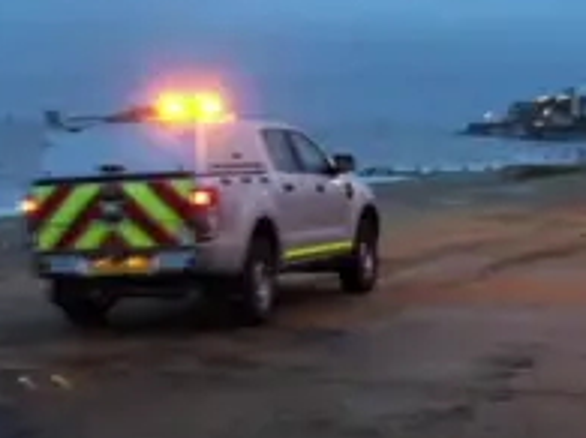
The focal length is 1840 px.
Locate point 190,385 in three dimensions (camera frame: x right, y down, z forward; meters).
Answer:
(-0.67, 1.10, 12.08)

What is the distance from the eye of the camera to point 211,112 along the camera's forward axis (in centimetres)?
1625

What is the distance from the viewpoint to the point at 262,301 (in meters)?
15.9

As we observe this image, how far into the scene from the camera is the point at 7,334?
603 inches

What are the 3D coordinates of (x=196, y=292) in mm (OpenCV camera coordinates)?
(-825, 633, 15816)

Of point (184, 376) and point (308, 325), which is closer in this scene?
point (184, 376)

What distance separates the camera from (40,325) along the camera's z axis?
16070 mm

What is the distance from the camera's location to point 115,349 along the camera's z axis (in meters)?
14.2

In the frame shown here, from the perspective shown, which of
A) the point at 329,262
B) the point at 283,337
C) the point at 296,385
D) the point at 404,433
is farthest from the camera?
the point at 329,262

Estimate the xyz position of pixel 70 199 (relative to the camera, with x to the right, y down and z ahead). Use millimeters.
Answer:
(-1902, -169, 15680)

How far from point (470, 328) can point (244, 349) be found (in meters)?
2.31

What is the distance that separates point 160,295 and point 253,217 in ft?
3.47

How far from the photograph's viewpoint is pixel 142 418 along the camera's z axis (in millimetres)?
10654

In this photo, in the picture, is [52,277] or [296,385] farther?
[52,277]

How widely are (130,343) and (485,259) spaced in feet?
32.5

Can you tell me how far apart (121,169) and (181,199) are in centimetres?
63

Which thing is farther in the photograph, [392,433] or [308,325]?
[308,325]

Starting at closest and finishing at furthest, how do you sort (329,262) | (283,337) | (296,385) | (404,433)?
(404,433) < (296,385) < (283,337) < (329,262)

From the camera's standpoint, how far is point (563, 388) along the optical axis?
39.1 feet

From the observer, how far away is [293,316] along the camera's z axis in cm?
1657

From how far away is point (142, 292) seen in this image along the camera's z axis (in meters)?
15.7

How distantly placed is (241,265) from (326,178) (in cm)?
254

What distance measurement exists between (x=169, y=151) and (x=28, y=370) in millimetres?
3307
